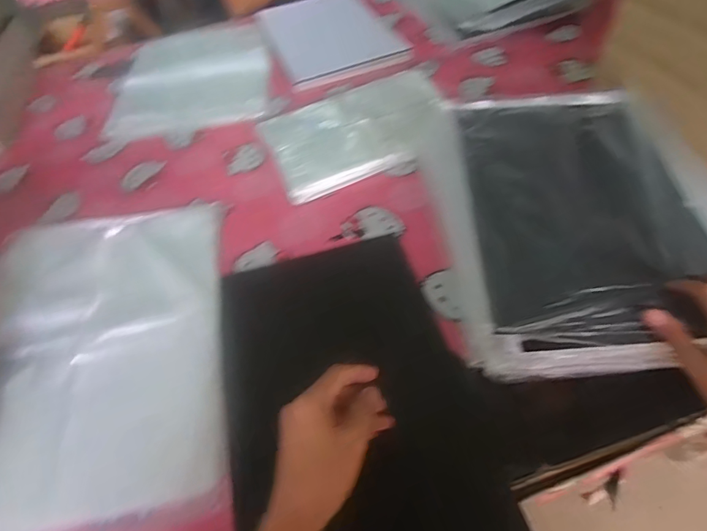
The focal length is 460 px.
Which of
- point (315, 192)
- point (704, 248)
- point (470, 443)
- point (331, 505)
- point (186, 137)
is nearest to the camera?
point (331, 505)

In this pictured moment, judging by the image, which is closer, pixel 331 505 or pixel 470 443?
pixel 331 505

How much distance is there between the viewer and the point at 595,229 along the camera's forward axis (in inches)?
20.79

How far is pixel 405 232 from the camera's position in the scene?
0.664 m

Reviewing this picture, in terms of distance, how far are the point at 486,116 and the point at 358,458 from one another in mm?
516

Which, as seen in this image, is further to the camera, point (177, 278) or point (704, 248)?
point (177, 278)

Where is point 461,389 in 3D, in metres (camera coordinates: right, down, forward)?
(0.141, 0.161, 0.623)

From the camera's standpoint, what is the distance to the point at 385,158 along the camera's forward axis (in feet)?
2.434

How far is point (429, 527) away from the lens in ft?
1.878

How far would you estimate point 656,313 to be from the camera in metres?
0.447

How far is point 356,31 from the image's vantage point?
3.359 ft

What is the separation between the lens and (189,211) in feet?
2.355

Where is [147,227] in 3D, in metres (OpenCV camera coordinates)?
(-0.315, -0.059, 0.703)

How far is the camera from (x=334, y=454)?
0.366 metres

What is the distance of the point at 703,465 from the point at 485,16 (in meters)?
1.213

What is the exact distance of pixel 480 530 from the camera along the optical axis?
1.869 ft

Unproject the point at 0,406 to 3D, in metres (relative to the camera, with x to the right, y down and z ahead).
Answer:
(-0.387, 0.154, 0.511)

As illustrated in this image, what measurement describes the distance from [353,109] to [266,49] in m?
0.363

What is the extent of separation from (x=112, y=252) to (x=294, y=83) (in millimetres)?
501

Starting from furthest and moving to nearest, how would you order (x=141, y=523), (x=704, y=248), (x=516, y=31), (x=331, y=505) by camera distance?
1. (x=516, y=31)
2. (x=704, y=248)
3. (x=141, y=523)
4. (x=331, y=505)

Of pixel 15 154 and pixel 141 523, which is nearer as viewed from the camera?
pixel 141 523

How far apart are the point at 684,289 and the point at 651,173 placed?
187 mm

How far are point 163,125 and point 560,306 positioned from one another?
2.577 ft
